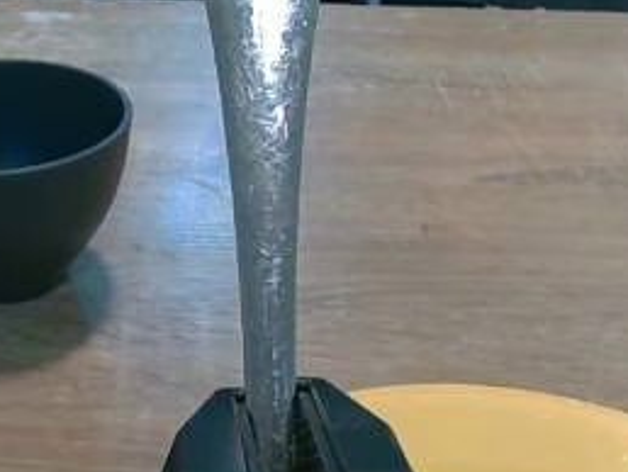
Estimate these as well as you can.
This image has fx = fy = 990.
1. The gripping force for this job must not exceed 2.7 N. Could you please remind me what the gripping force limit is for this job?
The gripping force limit is 2.7 N.
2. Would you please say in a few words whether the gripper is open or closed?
Closed on an object
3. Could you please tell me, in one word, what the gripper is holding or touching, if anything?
Utensil
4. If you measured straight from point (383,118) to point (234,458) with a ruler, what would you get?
44.3 cm
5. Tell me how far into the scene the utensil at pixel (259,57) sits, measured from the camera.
11.8 cm
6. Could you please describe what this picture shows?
A black gripper holds a shiny metal utensil above a wood-grain table, with a dark bowl on the left and part of a yellow, rounded object at the lower right.
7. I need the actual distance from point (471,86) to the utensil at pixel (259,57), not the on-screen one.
46.4 cm
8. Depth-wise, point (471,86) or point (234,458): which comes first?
point (234,458)
